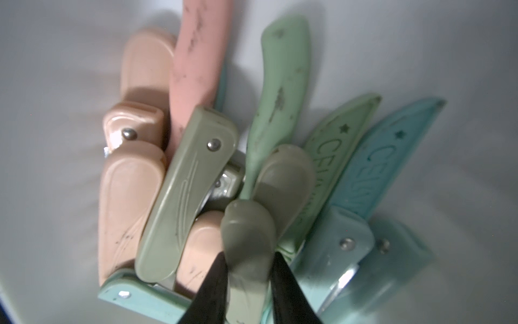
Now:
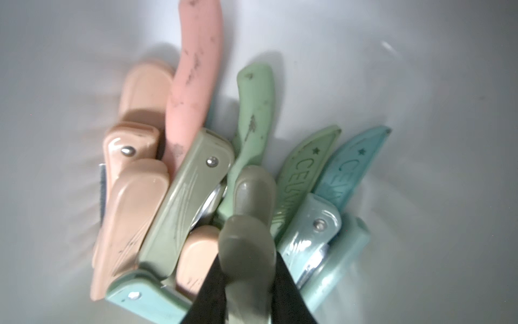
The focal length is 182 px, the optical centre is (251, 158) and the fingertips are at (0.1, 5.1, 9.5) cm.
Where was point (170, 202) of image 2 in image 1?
[168, 193]
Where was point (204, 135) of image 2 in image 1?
[202, 112]
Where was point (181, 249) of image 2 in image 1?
[184, 243]
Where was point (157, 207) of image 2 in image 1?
[153, 199]
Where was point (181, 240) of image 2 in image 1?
[184, 236]
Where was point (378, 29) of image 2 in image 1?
out of view
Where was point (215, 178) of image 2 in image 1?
[217, 165]
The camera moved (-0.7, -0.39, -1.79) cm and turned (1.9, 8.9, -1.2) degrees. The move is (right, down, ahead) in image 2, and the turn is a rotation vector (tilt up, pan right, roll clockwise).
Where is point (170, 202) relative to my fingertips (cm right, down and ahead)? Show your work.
Same point in image 1: (168, 193)
Lens distortion: small
With the camera's turn undone = (168, 193) rotated by (-1.9, -8.9, 1.2) degrees = (129, 201)
Disparity in x = 129 − 170 = -41 px
Pixels from centre = 129 − 251 = -122 px
Depth = (focal length × move right − pixels from centre × move ahead) / disparity = (182 × (-0.7) − (-122) × (-1.79)) / (-41) = (-127.4 − 218.38) / (-41) = -345.78 / (-41) = 8.4 cm
Right of the camera = (x − centre x) × depth / focal length = (170 − 251) × 8.4 / 182 = -3.7 cm
Down from the camera = (y − centre y) × depth / focal length = (202 − 158) × 8.4 / 182 = 2.0 cm
Offset = (right, down, depth) − fingertips = (-3.7, 2.0, 8.4) − (0.1, 5.1, 9.5) = (-3.8, -3.1, -1.1) cm
Between the fingers? no
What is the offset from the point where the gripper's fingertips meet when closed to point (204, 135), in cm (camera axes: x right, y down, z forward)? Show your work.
Same point in image 1: (202, 112)
Lens distortion: small
With the camera's turn undone = (202, 112) rotated by (-1.9, -8.9, 1.2) degrees = (172, 115)
Disparity in x = 172 − 204 = -32 px
Pixels from centre = 172 − 251 = -79 px
Depth = (focal length × move right − pixels from centre × move ahead) / disparity = (182 × (-0.7) − (-79) × (-1.79)) / (-32) = (-127.4 − 141.41) / (-32) = -268.81 / (-32) = 8.4 cm
Right of the camera = (x − centre x) × depth / focal length = (204 − 251) × 8.4 / 182 = -2.2 cm
Down from the camera = (y − centre y) × depth / focal length = (135 − 158) × 8.4 / 182 = -1.1 cm
Offset = (right, down, depth) − fingertips = (-2.2, -1.1, 8.4) − (0.1, 5.1, 9.5) = (-2.3, -6.2, -1.1) cm
Between the fingers? no
